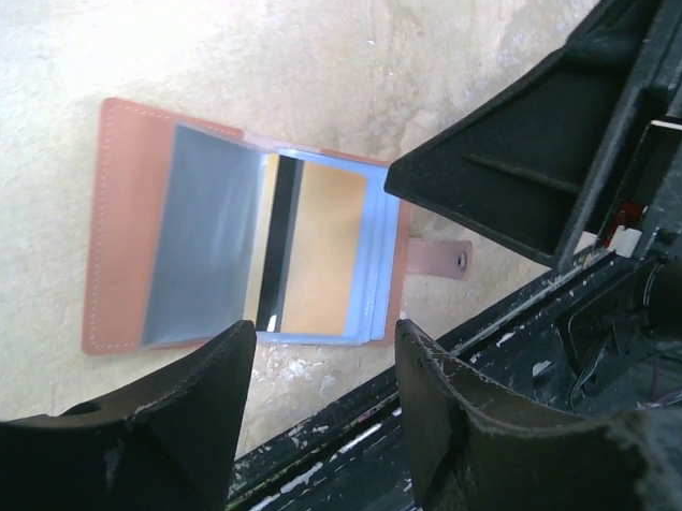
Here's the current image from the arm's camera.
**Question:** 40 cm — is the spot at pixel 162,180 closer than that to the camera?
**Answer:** Yep.

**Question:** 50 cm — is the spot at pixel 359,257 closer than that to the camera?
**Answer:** Yep.

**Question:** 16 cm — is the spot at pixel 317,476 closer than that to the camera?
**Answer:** Nope.

